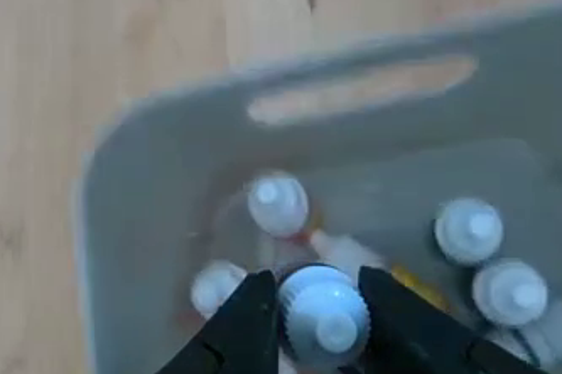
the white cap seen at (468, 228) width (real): 2.0 cm
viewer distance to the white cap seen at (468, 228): 16.7 cm
